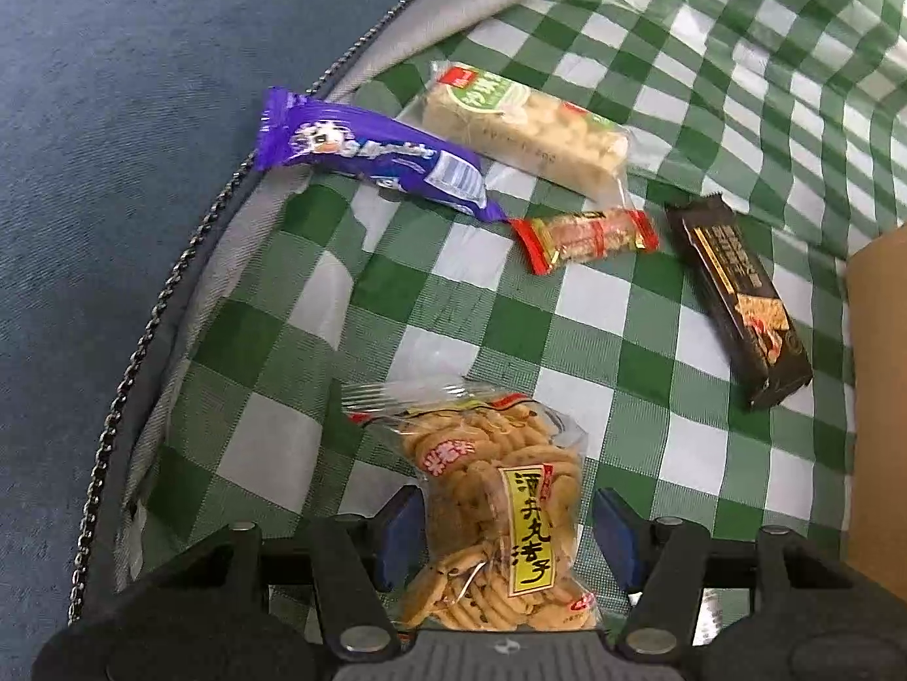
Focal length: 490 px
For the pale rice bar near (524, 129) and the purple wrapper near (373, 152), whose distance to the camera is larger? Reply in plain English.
Probably the pale rice bar.
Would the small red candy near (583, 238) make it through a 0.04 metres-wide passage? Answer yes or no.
Yes
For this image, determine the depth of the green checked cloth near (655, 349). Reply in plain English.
Depth: 0.219 metres.
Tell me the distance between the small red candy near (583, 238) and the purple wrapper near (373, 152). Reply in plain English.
Estimated: 0.101 metres.
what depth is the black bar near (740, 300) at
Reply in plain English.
Roughly 0.220 metres from the viewpoint.
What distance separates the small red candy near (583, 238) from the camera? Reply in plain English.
Depth: 0.217 metres.
